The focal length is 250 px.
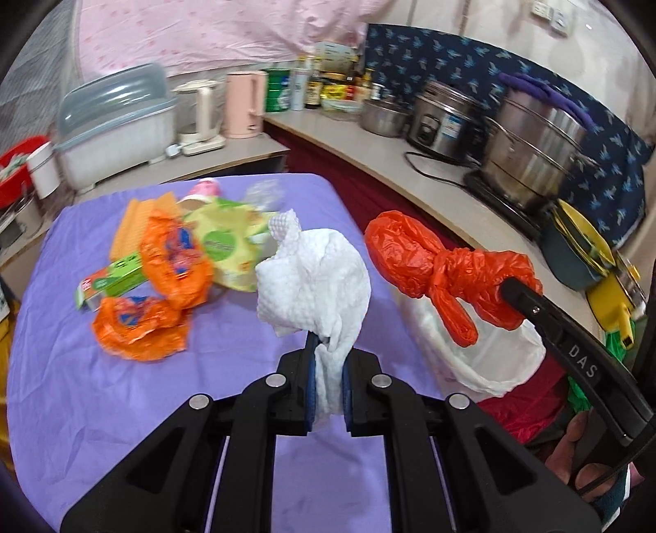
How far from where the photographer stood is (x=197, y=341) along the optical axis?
0.853 ft

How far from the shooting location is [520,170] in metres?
0.465

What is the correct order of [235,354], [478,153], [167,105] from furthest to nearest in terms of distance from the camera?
[478,153], [167,105], [235,354]

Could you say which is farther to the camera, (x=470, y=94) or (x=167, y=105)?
(x=470, y=94)

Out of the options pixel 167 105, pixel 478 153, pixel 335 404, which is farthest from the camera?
pixel 478 153

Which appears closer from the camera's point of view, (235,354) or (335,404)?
(335,404)

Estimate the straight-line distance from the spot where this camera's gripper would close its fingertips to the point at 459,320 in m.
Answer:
0.091

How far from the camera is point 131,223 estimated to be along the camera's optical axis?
336mm

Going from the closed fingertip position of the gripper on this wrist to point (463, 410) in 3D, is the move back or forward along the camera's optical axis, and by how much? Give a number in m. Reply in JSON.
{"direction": "back", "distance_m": 0.074}

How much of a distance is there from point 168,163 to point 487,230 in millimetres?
866

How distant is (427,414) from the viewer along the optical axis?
2.49 inches

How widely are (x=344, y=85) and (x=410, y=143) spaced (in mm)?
420

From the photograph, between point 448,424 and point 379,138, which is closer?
point 448,424

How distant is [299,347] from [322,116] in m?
0.909

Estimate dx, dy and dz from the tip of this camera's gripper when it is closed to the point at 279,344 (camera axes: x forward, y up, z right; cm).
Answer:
(15.3, -5.7, -5.8)

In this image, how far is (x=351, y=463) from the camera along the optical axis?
7.94 inches

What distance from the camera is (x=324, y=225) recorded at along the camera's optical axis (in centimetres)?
45.4

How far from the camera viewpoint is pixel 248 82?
619 millimetres

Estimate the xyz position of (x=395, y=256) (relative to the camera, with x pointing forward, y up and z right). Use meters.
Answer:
(0.194, 0.008, 0.052)

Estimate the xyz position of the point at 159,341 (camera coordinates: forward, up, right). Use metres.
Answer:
(0.232, -0.086, -0.193)

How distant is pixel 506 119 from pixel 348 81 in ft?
2.544

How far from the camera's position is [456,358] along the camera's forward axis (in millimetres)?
270

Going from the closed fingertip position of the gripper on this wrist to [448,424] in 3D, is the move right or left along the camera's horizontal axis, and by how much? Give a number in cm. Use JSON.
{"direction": "right", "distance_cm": 3.4}

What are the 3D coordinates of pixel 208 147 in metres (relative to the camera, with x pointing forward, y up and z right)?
(0.650, 0.363, -0.371)

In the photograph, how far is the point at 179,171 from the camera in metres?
0.564

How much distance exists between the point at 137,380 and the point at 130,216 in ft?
0.942
